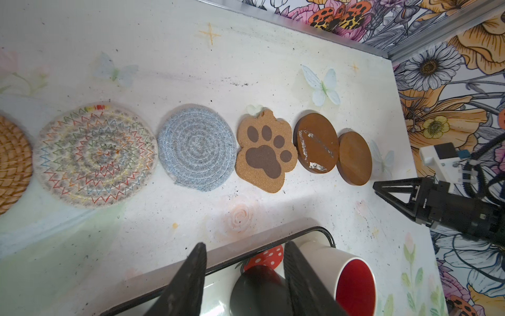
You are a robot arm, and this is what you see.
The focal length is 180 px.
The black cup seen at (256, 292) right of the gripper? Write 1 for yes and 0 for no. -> 1
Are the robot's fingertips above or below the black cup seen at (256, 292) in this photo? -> Above
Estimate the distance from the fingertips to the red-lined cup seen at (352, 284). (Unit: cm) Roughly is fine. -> 26 cm
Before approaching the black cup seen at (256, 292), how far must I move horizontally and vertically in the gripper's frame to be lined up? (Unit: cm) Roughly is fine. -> Right: 1 cm, down: 14 cm
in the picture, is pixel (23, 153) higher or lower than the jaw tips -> Higher
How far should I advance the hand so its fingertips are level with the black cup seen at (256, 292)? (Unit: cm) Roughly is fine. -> 5 cm
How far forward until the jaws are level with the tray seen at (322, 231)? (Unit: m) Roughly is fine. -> 0.15 m
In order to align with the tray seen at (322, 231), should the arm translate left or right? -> Right
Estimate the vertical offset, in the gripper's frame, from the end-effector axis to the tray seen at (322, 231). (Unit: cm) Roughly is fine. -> Down: 16 cm
